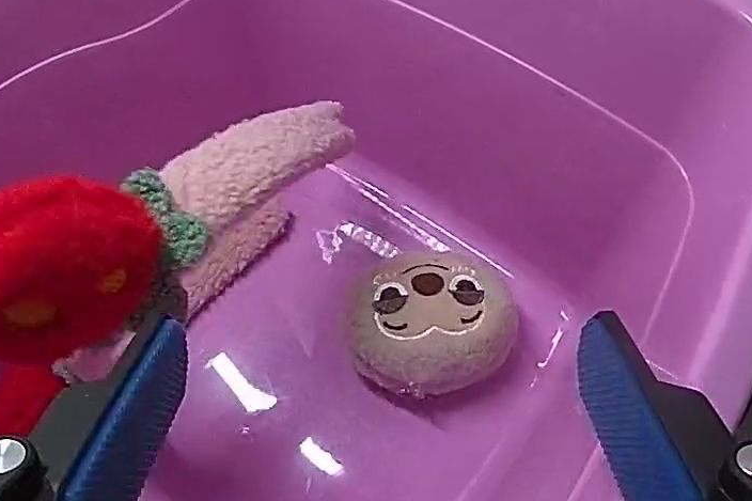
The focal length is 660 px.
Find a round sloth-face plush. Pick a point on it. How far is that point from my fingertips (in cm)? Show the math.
Where the fingertips would meet: at (389, 349), depth: about 12.9 cm
Round sloth-face plush: at (434, 319), depth: about 27.7 cm
Forward = object depth - fingertip depth = 27.7 - 12.9 = 14.8 cm
Right of the fingertips: about 2.0 cm
Down from the fingertips: about 2.9 cm
Total distance = sqrt(forward^2 + right^2 + down^2) = sqrt(14.8^2 + 2.0^2 + 2.9^2) = 15.2 cm
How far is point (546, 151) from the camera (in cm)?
26.6
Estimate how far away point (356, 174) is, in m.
0.355
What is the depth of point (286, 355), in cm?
30.4
